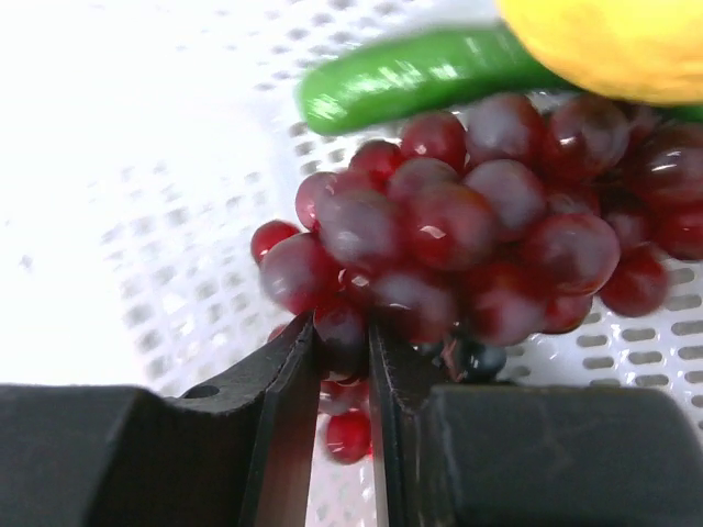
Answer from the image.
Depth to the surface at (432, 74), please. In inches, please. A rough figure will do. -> 6 inches
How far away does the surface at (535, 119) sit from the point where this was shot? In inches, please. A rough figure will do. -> 5 inches
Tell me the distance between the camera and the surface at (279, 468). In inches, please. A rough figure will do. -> 3 inches
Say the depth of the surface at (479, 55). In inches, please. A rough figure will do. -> 5 inches
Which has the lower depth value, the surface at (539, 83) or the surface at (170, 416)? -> The surface at (170, 416)
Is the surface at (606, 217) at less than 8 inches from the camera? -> Yes
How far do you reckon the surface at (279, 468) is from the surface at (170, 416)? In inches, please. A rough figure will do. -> 2 inches
